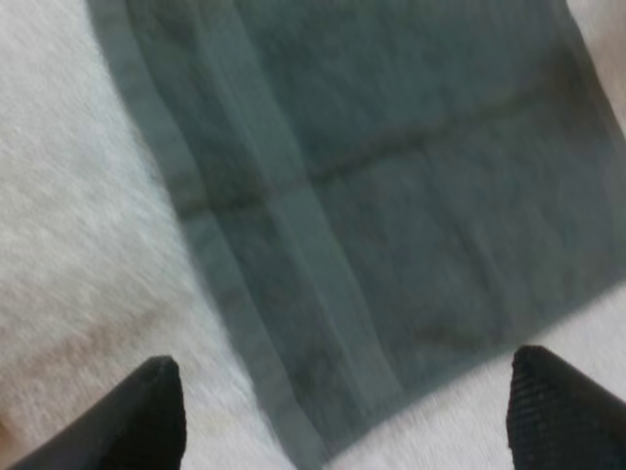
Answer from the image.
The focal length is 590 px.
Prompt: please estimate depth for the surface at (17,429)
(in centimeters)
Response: 26 centimeters.

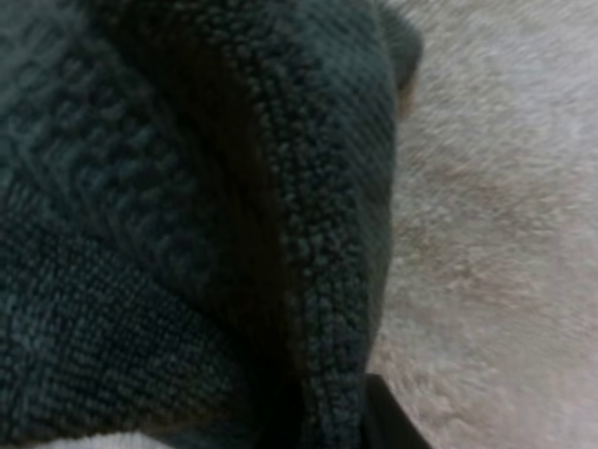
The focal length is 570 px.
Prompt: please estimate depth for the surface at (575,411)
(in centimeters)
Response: 25 centimeters.

